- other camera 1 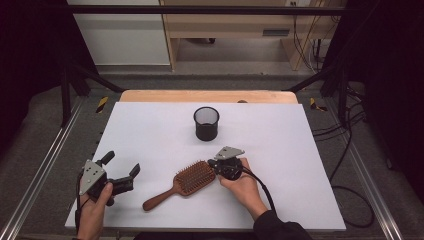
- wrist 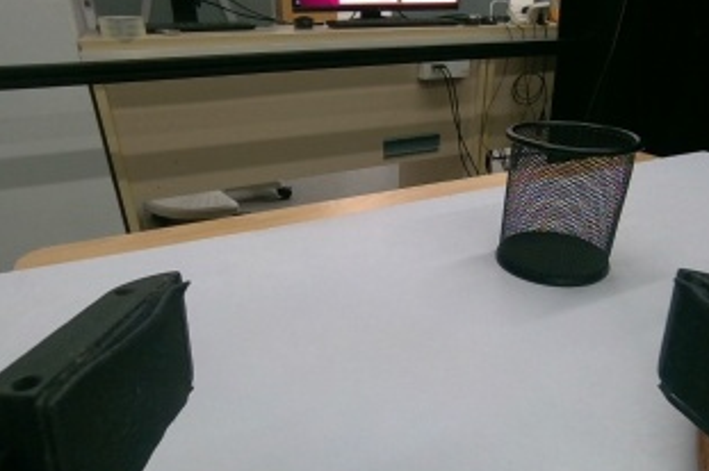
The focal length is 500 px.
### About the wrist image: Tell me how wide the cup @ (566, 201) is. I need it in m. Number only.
0.077

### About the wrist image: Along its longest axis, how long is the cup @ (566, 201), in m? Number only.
0.126

